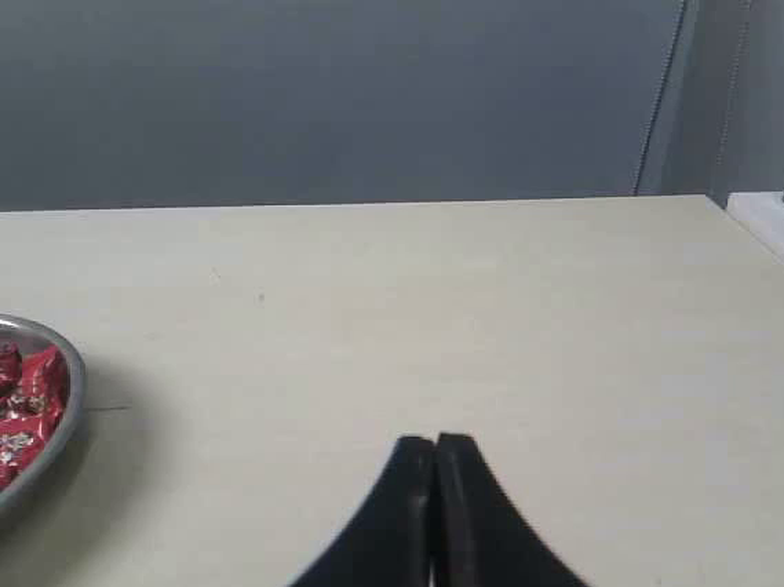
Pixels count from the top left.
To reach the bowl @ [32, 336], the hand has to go left.
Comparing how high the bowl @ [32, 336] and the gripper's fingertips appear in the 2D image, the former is higher.
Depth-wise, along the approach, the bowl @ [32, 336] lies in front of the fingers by 0.281 metres.
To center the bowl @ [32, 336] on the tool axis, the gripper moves 0.241 metres to the left and 0.092 metres down.
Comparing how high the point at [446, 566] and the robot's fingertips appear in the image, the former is lower.
